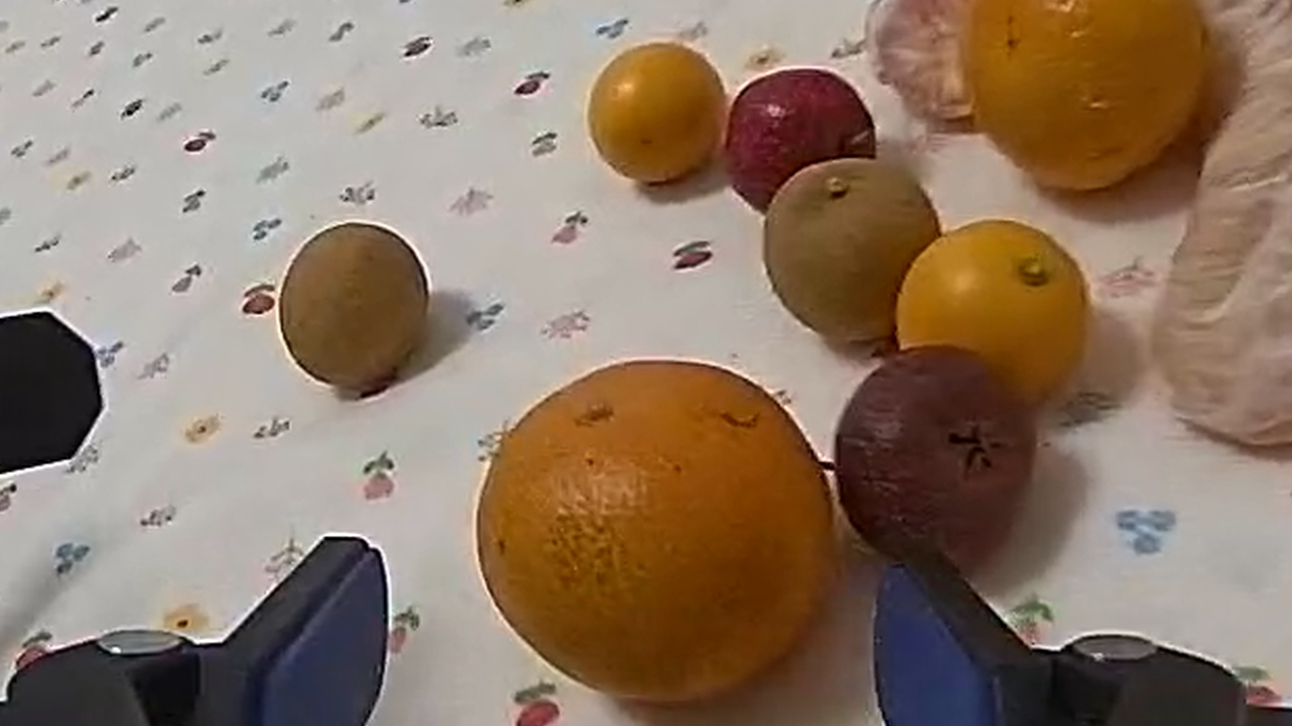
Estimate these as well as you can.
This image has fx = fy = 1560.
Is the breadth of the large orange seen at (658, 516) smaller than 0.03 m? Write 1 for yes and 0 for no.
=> 0
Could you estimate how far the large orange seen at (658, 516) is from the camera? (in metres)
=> Close to 0.170 m.
